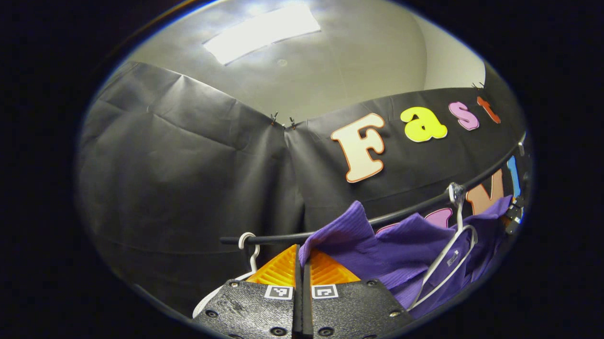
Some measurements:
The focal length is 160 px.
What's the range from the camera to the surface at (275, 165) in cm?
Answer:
61.6
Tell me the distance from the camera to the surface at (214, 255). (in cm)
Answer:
25.6
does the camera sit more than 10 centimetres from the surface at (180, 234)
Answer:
yes
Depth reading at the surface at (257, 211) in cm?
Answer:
43.5
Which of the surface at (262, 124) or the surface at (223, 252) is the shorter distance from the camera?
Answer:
surface at (223, 252)
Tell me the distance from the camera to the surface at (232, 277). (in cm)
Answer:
25.2
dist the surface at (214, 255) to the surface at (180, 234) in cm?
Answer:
9.5
